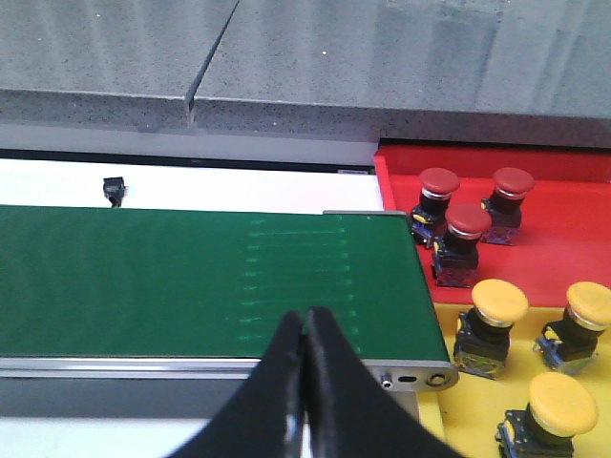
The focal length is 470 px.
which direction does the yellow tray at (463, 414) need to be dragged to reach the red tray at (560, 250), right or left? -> Right.
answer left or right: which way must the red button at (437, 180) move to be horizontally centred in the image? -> Left.
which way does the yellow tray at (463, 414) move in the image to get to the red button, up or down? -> Up.
